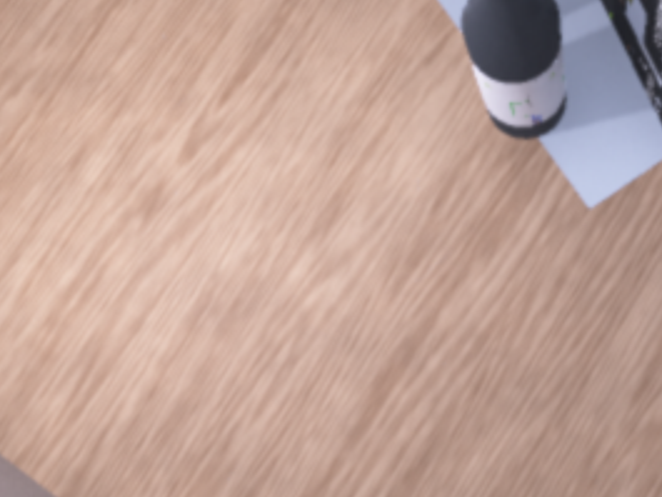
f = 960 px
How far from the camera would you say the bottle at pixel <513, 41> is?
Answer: Roughly 67.6 cm
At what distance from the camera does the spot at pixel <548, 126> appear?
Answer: Roughly 85.3 cm
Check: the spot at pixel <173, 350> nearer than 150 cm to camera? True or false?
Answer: True
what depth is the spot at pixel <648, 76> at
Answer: Roughly 81.2 cm
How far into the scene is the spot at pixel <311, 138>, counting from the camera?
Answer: Roughly 93.2 cm
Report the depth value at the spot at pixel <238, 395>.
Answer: Roughly 90.4 cm
